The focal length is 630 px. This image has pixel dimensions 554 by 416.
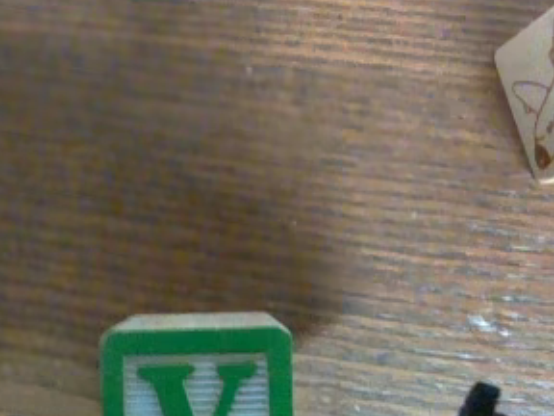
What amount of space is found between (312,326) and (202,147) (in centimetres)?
4.4

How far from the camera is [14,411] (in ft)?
0.403

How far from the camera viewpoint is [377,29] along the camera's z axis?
0.462ft

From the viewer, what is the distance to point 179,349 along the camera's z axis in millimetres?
96

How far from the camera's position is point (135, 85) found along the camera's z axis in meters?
0.133

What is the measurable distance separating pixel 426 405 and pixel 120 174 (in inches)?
3.18

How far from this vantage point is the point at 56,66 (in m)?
0.132

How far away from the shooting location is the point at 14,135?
0.129m

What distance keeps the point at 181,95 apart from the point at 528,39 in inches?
2.77

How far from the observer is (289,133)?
0.136 meters

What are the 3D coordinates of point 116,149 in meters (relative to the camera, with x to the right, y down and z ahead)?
(-0.034, -0.013, 0.131)

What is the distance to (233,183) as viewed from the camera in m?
0.134

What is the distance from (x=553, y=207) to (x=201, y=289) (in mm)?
78

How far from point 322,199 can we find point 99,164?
4.8 centimetres

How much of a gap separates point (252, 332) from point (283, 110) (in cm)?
5.6

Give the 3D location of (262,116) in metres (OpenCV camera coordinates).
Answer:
(-0.003, -0.020, 0.136)

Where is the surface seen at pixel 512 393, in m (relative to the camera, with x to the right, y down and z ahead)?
(0.049, 0.039, 0.136)

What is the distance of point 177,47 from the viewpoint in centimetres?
13.5
